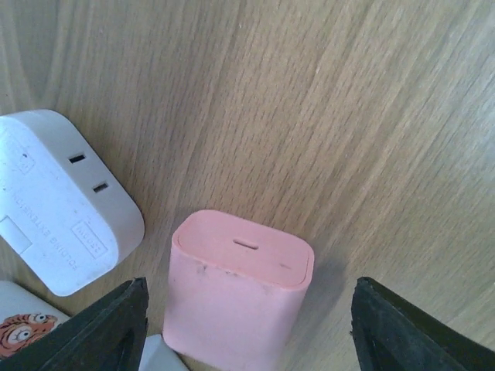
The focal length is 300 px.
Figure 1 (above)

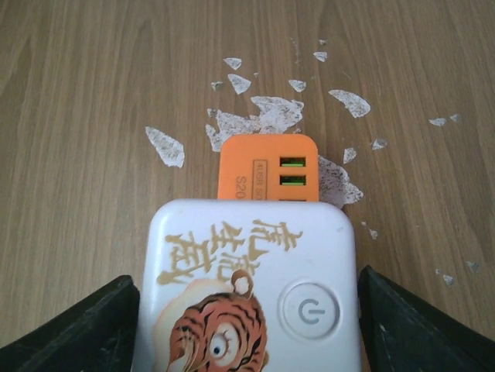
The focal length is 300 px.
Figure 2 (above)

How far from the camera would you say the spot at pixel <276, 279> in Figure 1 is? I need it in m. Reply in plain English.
Measured from the camera, the spot at pixel <276, 279> in Figure 1 is 0.083 m away.

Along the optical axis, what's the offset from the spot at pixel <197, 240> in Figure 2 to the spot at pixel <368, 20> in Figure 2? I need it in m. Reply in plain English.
Behind the spot at pixel <197, 240> in Figure 2, at a greater camera distance, sits the spot at pixel <368, 20> in Figure 2, by 0.127 m.

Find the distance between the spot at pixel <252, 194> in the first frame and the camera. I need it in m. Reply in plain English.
From the lens, the spot at pixel <252, 194> in the first frame is about 0.102 m away.

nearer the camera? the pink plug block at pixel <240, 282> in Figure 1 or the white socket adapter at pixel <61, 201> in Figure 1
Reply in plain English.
Between the pink plug block at pixel <240, 282> in Figure 1 and the white socket adapter at pixel <61, 201> in Figure 1, the one closer to the camera is the pink plug block.

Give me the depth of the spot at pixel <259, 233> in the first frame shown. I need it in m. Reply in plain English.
Measured from the camera, the spot at pixel <259, 233> in the first frame shown is 0.100 m away.

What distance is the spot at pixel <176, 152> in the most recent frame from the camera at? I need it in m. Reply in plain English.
The depth of the spot at pixel <176, 152> in the most recent frame is 0.190 m.

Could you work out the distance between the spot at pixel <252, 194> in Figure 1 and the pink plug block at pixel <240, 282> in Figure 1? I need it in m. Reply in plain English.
Straight-line distance, the spot at pixel <252, 194> in Figure 1 to the pink plug block at pixel <240, 282> in Figure 1: 0.031 m.

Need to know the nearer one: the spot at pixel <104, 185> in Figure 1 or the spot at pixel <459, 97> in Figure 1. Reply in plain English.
When the spot at pixel <104, 185> in Figure 1 and the spot at pixel <459, 97> in Figure 1 are compared by distance to the camera, the closer is the spot at pixel <459, 97> in Figure 1.

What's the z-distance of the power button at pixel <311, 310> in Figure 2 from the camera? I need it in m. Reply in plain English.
The distance from the camera to the power button at pixel <311, 310> in Figure 2 is 0.072 m.

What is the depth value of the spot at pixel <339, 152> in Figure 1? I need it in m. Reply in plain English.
The depth of the spot at pixel <339, 152> in Figure 1 is 0.089 m.

